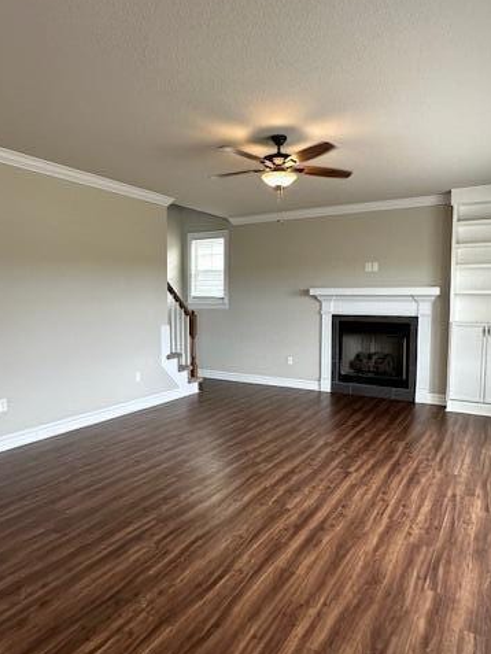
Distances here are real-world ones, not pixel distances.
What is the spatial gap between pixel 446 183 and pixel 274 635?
5018 millimetres

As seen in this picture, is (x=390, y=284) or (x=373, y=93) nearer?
(x=373, y=93)

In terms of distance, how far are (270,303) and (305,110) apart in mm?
4282

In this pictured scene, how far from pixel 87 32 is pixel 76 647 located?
9.33ft

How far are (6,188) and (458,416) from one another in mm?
5511

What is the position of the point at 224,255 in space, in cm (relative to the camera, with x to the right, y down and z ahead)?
(-36, -123, 786)

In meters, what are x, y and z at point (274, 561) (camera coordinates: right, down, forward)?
(0.16, 1.29, 2.49)

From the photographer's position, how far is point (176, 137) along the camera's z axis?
380 cm

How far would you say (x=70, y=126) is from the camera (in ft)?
11.8

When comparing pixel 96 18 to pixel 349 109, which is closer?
pixel 96 18

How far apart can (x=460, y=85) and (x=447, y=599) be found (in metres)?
2.95

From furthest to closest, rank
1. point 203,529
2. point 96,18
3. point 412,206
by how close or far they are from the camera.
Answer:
point 412,206
point 203,529
point 96,18

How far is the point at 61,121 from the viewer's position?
3472 mm

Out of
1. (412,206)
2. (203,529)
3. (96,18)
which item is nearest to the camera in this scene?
(96,18)

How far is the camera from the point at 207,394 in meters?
6.73

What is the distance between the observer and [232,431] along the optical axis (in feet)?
16.1

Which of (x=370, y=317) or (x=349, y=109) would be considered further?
(x=370, y=317)

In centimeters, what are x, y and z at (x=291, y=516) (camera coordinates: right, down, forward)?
(31, 126, 300)

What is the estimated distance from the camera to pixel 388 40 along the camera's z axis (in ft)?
7.77

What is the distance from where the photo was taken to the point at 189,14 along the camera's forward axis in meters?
2.17

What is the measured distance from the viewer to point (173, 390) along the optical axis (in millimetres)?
6385

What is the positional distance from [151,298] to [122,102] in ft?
10.3

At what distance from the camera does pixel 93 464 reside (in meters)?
3.98
